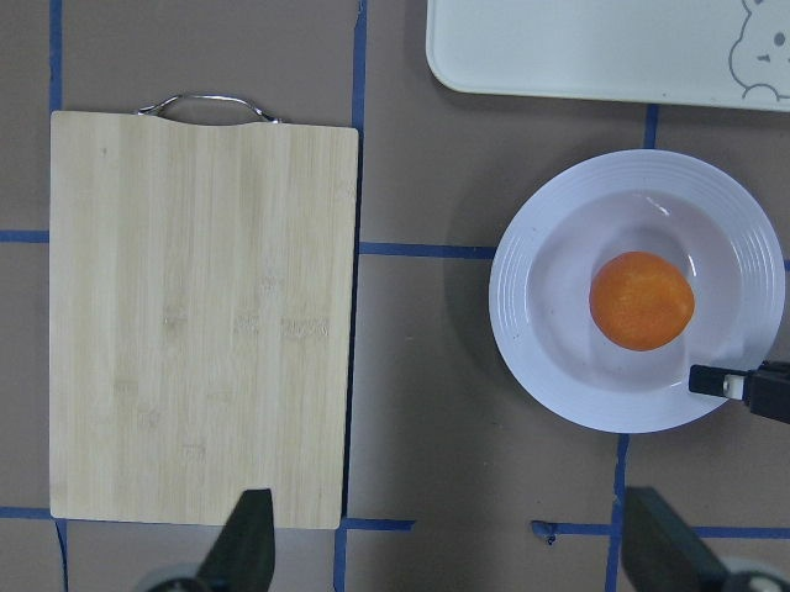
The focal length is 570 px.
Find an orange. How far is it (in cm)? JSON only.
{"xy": [640, 295], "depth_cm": 42.3}
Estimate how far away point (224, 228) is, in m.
0.45
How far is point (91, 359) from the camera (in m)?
0.46
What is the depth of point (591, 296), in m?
0.46
